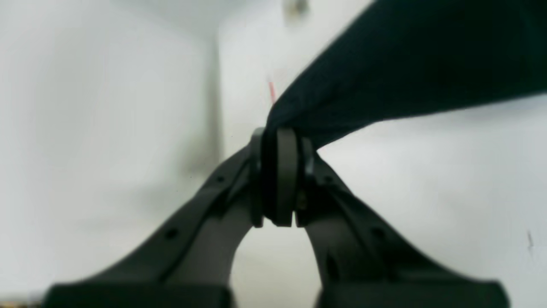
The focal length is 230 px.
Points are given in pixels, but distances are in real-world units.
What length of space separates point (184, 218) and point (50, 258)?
514 mm

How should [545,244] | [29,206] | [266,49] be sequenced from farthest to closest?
[266,49] > [29,206] > [545,244]

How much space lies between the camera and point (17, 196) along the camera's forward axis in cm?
37.1

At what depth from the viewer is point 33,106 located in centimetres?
39.5

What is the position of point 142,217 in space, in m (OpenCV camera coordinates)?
(-0.291, 0.130, 0.497)

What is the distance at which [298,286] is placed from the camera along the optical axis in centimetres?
38.3

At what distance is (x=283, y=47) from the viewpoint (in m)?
0.504

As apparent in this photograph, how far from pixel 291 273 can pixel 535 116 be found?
0.382 metres

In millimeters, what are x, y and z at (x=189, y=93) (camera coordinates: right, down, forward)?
(-230, -163, 599)

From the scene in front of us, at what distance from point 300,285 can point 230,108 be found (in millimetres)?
423

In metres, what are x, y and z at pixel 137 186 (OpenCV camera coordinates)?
(-0.302, 0.064, 0.496)

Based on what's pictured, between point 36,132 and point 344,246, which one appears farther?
point 36,132

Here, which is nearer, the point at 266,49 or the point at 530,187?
the point at 530,187

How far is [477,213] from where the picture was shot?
26.0 centimetres

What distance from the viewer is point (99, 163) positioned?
0.453m

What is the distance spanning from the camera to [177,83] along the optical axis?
1.910ft

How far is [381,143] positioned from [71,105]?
0.553 meters

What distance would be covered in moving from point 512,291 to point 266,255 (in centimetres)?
33.2

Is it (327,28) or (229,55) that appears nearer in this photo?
(327,28)

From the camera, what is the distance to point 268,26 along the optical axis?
54.8cm

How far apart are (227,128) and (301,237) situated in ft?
1.077

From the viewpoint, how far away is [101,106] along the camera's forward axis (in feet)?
1.521

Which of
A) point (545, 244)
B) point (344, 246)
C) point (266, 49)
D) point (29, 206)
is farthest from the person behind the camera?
point (266, 49)
